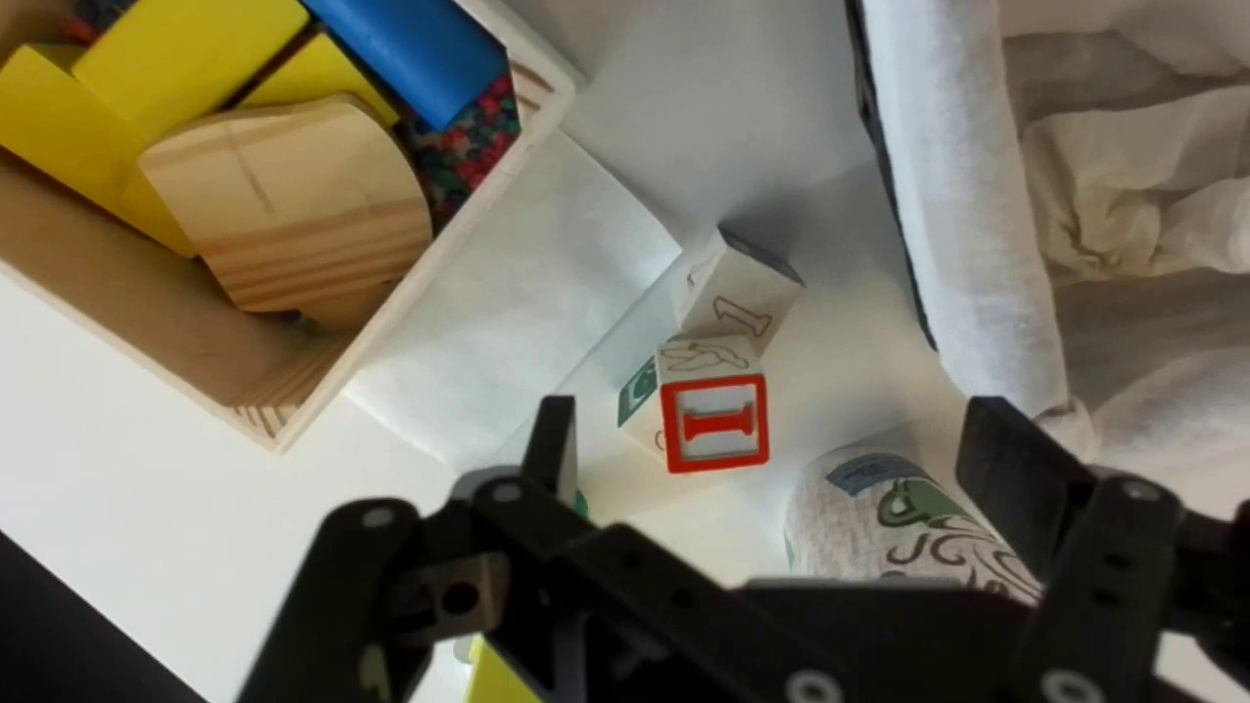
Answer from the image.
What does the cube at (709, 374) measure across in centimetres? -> Probably around 2.9 centimeters.
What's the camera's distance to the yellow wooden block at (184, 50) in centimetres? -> Somewhere near 19.3 centimeters.
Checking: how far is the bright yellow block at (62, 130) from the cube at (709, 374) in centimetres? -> 19.3 centimeters or so.
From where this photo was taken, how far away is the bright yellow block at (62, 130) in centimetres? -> Its depth is about 20.0 centimeters.
